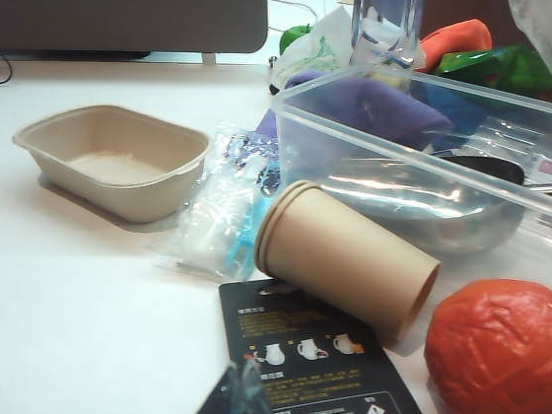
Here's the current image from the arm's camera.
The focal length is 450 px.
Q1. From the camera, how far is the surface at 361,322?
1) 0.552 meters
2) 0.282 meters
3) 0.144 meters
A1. 2)

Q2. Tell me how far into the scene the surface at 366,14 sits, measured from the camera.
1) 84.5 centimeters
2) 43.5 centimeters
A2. 2)

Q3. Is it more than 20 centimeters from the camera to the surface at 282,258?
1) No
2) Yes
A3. 2)

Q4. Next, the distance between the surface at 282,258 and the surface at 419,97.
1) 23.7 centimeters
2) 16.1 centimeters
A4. 1)

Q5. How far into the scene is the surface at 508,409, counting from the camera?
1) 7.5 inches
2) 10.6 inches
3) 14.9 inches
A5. 1)

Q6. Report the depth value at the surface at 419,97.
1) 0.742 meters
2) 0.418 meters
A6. 2)

